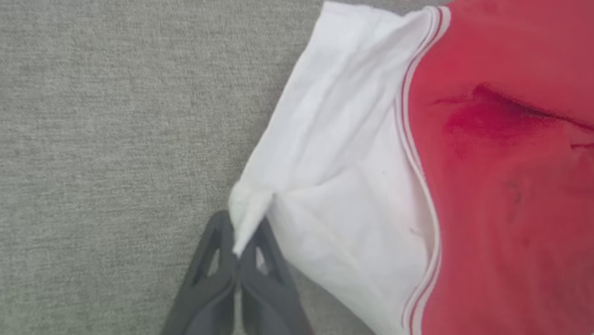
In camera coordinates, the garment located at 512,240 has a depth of 20.0 cm.
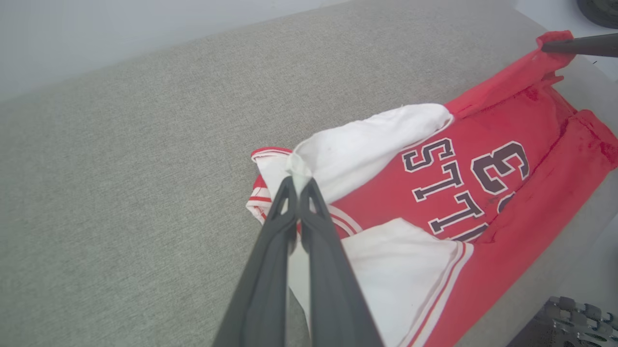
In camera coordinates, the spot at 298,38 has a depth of 35.1 cm.
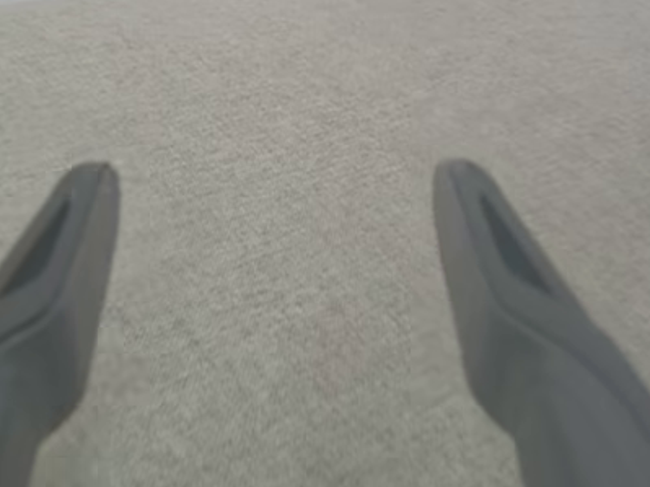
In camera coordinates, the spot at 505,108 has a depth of 28.2 cm.
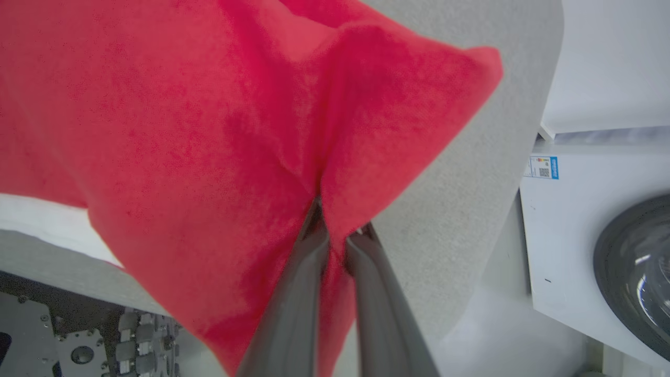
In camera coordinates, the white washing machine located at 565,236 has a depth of 64.6 cm.
